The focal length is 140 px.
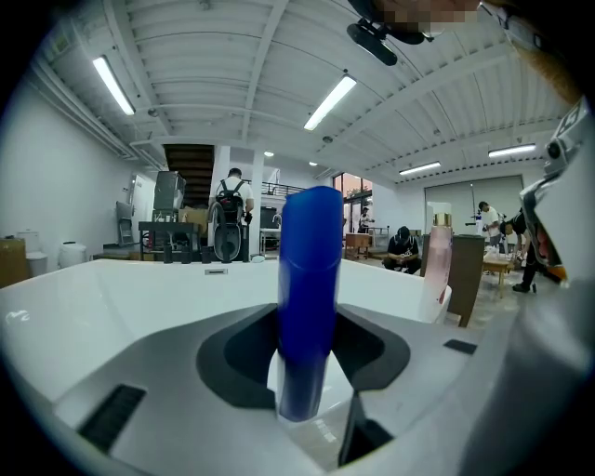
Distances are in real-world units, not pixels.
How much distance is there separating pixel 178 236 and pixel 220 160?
6.068ft

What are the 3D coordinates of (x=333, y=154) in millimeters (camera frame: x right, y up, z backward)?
(872, 2134, -3312)

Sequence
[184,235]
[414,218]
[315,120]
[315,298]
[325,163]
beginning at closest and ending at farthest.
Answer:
[315,298] → [315,120] → [184,235] → [325,163] → [414,218]

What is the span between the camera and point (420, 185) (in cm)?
397.1

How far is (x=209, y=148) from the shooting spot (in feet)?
8.557

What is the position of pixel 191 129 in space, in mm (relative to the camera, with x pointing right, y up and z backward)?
(-2223, 2190, -2022)

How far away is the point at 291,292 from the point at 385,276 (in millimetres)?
610

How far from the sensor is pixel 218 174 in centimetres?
263.8

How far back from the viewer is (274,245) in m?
3.281

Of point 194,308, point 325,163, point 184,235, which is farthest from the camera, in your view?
point 325,163

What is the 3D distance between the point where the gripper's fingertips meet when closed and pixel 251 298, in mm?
350

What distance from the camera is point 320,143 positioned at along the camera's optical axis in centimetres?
290.7

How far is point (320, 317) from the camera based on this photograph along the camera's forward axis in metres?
0.064

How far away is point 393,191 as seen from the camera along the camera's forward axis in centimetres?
477.4

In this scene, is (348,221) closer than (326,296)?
No

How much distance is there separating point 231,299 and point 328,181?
229.48 inches

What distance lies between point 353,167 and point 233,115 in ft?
11.075

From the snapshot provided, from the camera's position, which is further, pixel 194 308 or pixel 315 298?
pixel 194 308

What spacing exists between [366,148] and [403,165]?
147.5 cm

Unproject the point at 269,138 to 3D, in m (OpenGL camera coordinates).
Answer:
(-0.678, 2.185, -2.706)

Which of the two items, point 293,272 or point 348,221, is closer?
point 293,272

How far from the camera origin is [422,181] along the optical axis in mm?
3899

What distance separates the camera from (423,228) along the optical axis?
13.263ft

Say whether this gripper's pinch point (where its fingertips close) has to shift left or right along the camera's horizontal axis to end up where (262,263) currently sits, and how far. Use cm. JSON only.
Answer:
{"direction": "left", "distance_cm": 19.9}

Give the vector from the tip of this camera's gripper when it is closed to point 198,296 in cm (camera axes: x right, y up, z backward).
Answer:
(-32.3, -13.3, -25.3)

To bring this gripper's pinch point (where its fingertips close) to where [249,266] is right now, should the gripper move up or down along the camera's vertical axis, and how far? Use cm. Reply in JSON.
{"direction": "down", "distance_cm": 9.1}

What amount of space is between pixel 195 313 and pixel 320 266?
0.392m
